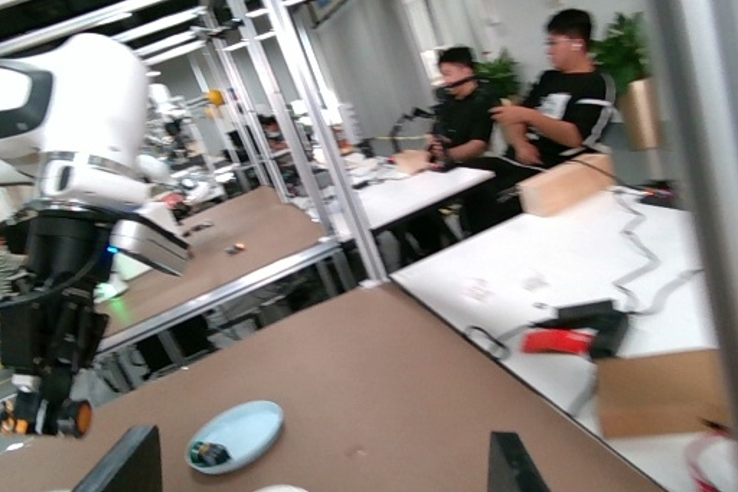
[request] What is the fingertip distance to the switch at (48, 420)? [cm] Just the number.
[reply] 41.4
